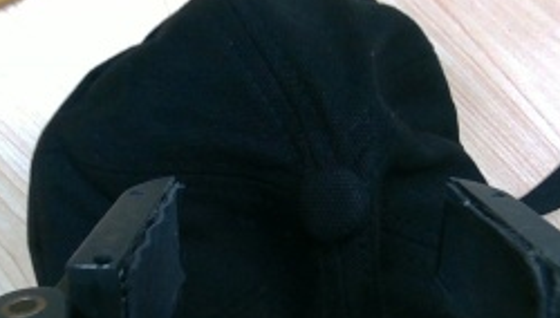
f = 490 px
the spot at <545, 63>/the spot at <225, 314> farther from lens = The spot at <545, 63>
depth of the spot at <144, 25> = 0.225 metres
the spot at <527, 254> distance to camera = 0.072 metres
